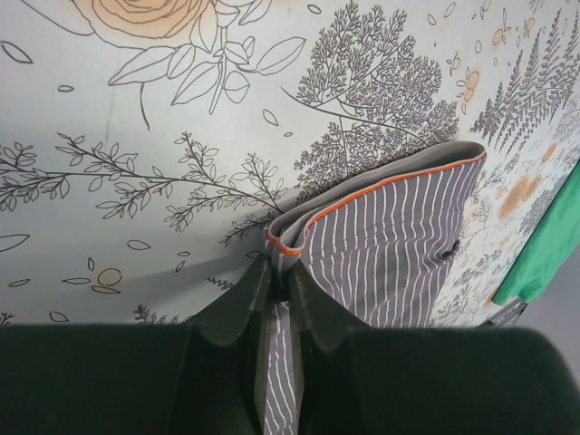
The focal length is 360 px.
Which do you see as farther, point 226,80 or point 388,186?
point 388,186

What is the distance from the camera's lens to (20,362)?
32mm

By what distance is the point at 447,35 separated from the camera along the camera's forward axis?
16.1 cm

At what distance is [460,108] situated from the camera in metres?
0.200

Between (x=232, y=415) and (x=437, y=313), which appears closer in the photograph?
(x=232, y=415)

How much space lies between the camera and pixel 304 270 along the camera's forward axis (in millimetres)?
122

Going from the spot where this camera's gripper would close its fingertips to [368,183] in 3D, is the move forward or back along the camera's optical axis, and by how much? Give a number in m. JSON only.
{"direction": "forward", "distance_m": 0.023}

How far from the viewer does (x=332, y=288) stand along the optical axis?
0.628 ft

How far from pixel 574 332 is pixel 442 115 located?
2.330ft

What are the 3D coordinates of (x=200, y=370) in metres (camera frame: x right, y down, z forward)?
(-0.010, 0.018, 0.043)

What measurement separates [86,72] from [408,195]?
14.9 centimetres

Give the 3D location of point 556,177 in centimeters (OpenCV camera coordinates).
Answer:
(31.1, -5.0, 39.9)

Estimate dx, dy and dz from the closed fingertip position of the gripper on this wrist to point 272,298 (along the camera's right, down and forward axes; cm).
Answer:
(-0.3, 1.3, -0.6)

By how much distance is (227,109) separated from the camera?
0.371ft

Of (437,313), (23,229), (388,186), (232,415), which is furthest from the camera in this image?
(437,313)

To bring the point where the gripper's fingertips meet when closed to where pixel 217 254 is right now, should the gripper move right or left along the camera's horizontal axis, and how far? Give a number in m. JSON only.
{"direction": "left", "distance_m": 0.024}

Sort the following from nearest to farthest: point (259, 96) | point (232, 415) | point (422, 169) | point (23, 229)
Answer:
point (232, 415) → point (23, 229) → point (259, 96) → point (422, 169)

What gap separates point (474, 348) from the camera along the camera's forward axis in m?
0.033

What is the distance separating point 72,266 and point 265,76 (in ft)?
0.279

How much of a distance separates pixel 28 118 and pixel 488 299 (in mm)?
549

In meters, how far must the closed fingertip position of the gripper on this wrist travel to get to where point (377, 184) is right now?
0.060

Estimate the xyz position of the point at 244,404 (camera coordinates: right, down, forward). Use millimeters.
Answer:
(-7, 34, 65)

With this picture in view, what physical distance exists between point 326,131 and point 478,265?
1.045 feet

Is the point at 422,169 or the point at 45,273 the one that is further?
the point at 422,169

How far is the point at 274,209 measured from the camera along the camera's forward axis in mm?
148

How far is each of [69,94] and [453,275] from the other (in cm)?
34.4

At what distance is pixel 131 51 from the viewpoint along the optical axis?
0.293 feet
